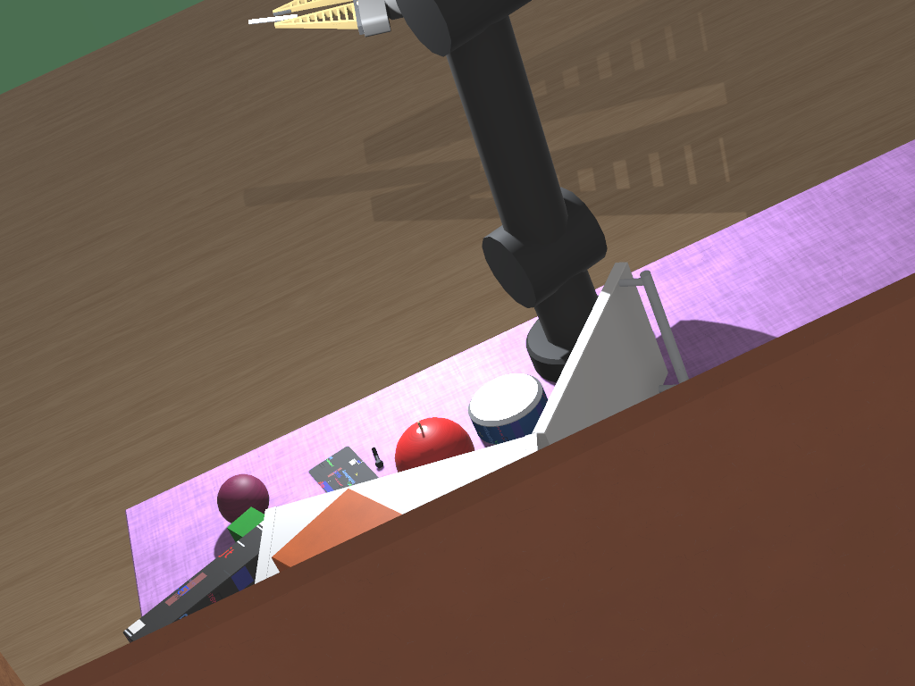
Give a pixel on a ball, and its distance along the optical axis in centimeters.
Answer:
(241, 497), 184.4 centimeters

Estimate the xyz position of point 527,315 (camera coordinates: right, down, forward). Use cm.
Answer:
(15.1, -5.9, 369.7)

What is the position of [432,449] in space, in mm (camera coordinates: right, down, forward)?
(-25, 109, 1752)

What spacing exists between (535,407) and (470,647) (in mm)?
817

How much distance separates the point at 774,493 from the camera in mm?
1010

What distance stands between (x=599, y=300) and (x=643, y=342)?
0.094 metres

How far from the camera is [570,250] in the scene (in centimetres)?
179.9

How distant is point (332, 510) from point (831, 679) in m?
0.567

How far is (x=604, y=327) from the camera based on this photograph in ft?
5.543

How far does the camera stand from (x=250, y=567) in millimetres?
1680

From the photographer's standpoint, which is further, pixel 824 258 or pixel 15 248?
pixel 15 248

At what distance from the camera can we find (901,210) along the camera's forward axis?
1.912 m

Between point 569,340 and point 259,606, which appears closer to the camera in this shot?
point 259,606

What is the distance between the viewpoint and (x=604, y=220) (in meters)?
3.892

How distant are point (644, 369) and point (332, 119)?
316.8 centimetres

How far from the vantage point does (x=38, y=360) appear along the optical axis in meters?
4.319

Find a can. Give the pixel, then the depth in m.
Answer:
(507, 407), 1.821 m

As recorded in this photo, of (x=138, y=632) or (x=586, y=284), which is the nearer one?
(x=138, y=632)

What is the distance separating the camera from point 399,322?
3.857 m
